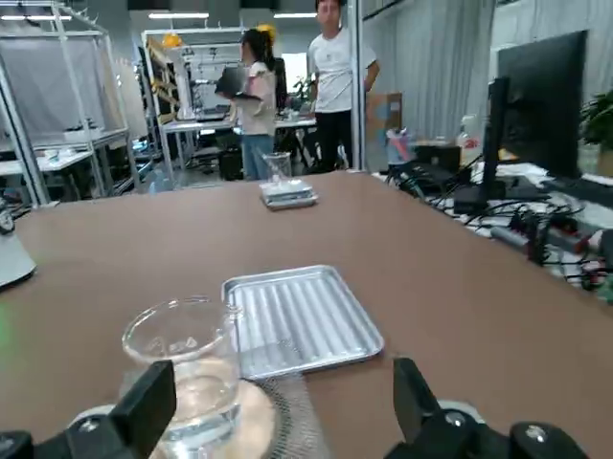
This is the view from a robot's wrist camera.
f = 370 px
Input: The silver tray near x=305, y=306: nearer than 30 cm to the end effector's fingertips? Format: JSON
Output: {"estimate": false}
